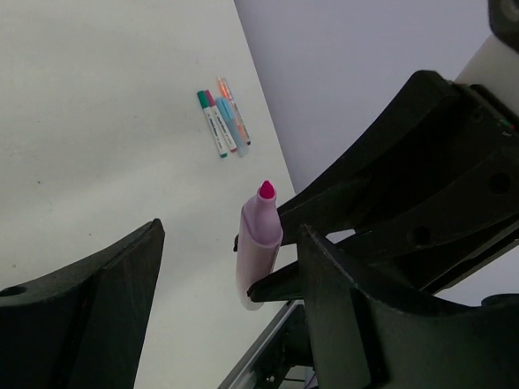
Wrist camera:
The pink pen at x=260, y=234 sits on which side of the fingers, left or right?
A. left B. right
B. right
